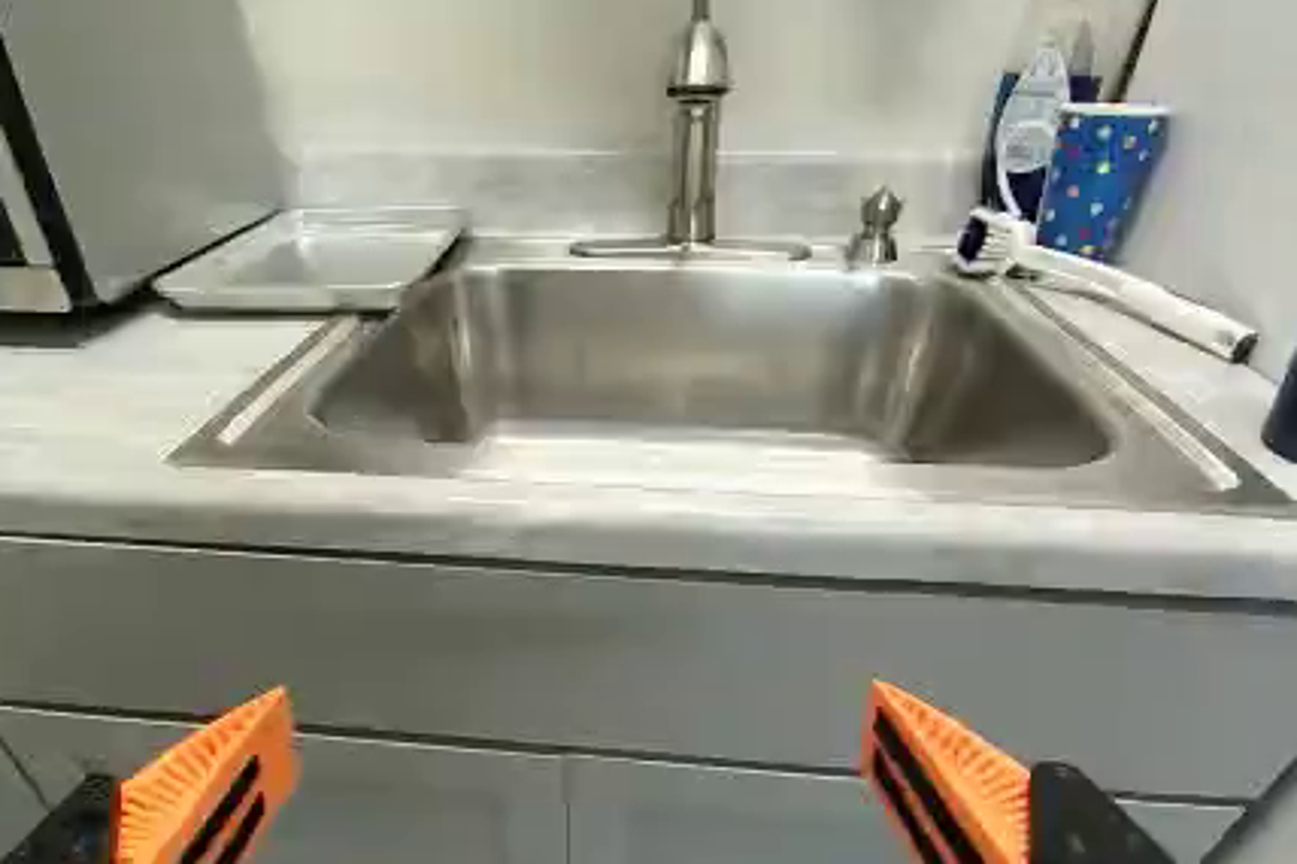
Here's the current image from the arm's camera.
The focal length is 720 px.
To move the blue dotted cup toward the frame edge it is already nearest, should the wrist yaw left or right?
Left.
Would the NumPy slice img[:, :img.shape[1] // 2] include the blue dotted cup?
No.
